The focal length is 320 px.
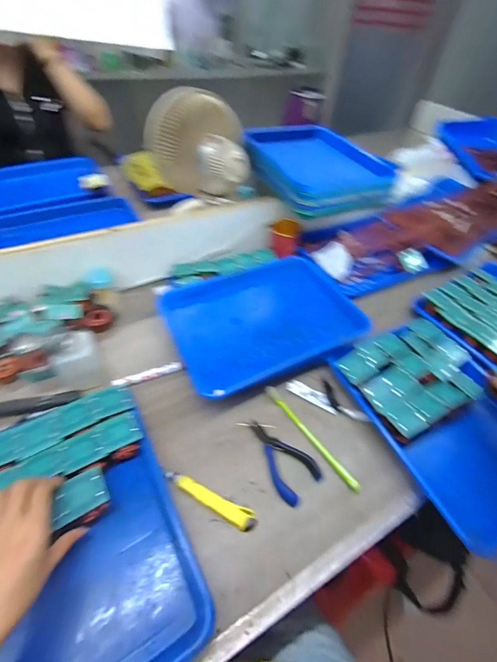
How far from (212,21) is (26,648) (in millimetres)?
2472

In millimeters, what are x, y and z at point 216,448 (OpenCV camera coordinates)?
(-46, 173, 478)

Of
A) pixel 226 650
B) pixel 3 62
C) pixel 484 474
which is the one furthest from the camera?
pixel 3 62

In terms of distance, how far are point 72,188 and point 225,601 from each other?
3.459ft

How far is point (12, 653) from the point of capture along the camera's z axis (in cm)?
33.2

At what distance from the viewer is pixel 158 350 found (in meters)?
0.620

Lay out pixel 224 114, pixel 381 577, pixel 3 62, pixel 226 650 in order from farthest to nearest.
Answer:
pixel 3 62
pixel 224 114
pixel 381 577
pixel 226 650

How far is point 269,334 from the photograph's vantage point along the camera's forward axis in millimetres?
582

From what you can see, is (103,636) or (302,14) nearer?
(103,636)

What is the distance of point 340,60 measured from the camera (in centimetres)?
209.6

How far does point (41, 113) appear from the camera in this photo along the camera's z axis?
1.016m

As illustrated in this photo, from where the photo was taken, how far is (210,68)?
1.978 meters

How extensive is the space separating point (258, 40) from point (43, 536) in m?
2.628

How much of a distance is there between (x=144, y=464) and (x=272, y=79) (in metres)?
2.668

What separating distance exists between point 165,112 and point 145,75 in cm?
154.5

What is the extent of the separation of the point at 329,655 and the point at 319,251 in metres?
0.690

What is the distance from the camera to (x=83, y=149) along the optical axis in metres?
1.412

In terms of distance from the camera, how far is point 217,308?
608 millimetres

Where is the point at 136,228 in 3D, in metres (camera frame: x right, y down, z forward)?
(-0.226, -0.208, 0.651)

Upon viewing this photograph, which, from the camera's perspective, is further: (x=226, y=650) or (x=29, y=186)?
(x=29, y=186)

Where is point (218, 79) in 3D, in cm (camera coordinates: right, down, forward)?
(-19.7, -166.3, 208.1)

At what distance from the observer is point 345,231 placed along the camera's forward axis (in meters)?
0.852

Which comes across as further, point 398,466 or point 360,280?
point 360,280
